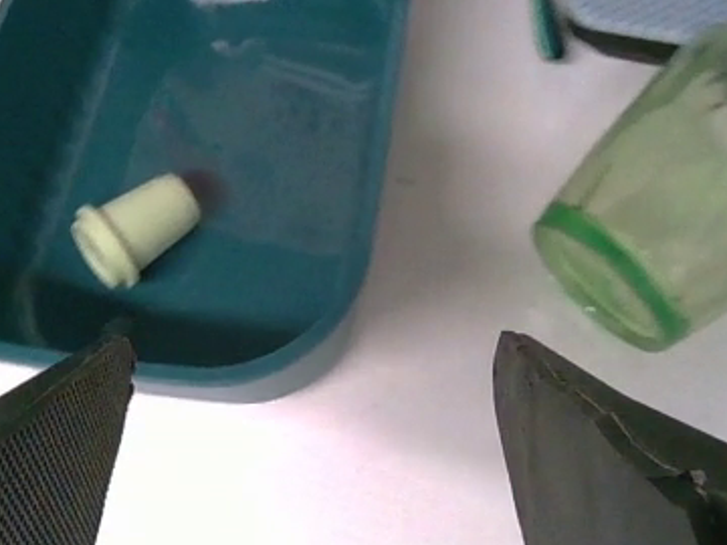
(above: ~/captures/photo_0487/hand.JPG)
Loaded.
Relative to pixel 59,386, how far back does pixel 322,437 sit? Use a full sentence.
From the viewpoint, pixel 322,437 is farther than pixel 59,386 by approximately 0.177 meters.

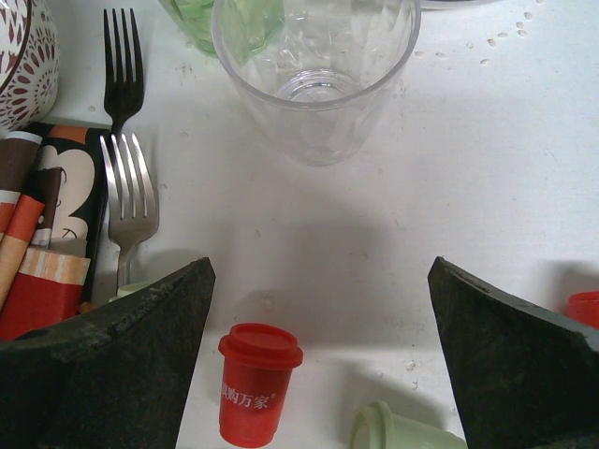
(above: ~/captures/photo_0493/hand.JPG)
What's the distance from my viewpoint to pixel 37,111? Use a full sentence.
In this image, the depth of pixel 37,111 is roughly 0.192 meters.

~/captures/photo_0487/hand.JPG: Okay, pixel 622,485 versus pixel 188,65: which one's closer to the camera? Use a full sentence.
Of pixel 622,485 and pixel 188,65, nearest the camera position is pixel 622,485.

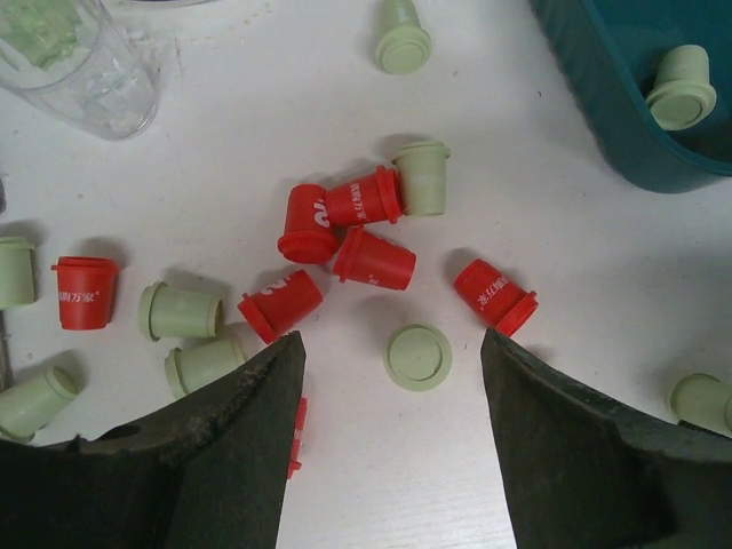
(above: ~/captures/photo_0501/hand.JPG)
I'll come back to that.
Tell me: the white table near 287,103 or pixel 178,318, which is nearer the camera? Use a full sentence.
Of the two, the white table near 287,103 and pixel 178,318, the one nearest the camera is pixel 178,318.

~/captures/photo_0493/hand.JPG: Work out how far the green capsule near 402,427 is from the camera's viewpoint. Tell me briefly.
The green capsule near 402,427 sits 0.136 meters from the camera.

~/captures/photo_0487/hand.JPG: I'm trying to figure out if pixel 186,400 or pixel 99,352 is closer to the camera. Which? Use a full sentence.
Of pixel 99,352 and pixel 186,400, the one nearer the lens is pixel 99,352.

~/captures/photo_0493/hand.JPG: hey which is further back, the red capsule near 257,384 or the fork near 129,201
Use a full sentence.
From the camera's viewpoint, the farther of the red capsule near 257,384 and the fork near 129,201 is the fork.

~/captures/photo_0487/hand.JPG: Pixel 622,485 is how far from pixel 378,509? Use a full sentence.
The actual distance between pixel 378,509 and pixel 622,485 is close to 0.194 meters.

